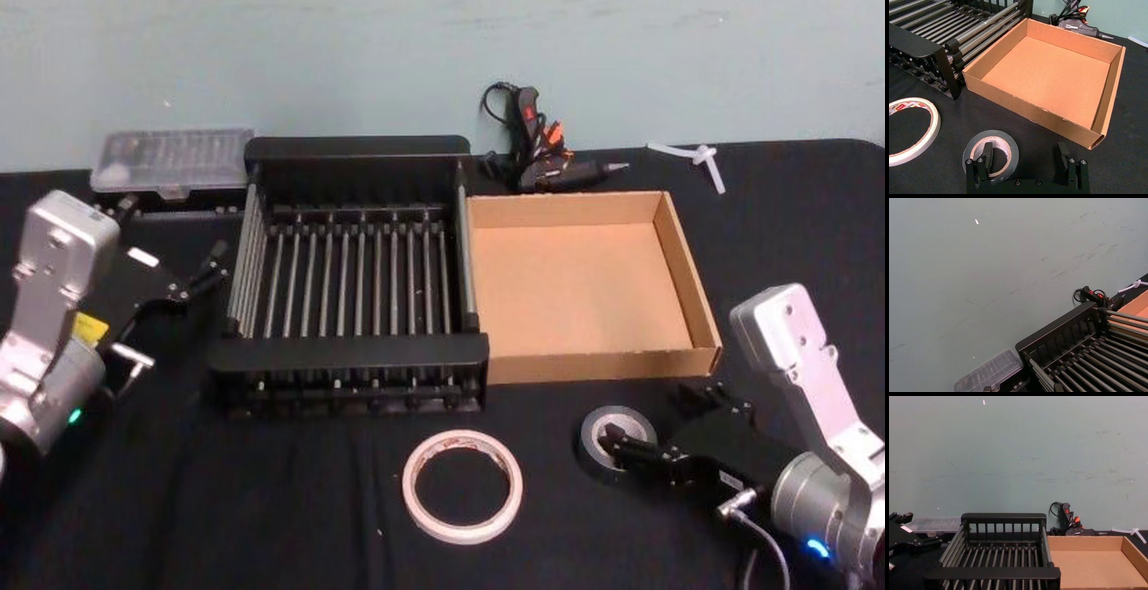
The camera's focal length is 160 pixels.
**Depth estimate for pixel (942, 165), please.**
183 mm, roughly.

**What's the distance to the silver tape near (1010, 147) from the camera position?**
Around 179 mm.

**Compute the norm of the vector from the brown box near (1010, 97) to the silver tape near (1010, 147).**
That's roughly 64 mm.

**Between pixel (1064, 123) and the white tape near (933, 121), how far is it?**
approx 165 mm

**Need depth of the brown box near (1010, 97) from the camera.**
That's 208 mm.

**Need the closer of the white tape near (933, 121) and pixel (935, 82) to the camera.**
That would be the white tape near (933, 121).

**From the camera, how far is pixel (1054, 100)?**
Somewhere near 248 mm.

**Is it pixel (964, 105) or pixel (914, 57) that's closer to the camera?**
I'd say pixel (914, 57).

